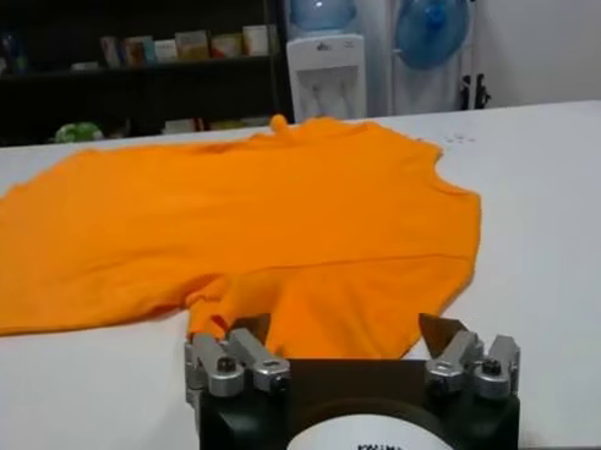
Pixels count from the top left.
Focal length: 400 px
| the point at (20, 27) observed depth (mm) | 1977 |
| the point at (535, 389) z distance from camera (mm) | 184 |
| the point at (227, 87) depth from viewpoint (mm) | 1988 |
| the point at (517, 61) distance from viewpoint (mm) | 1808 |
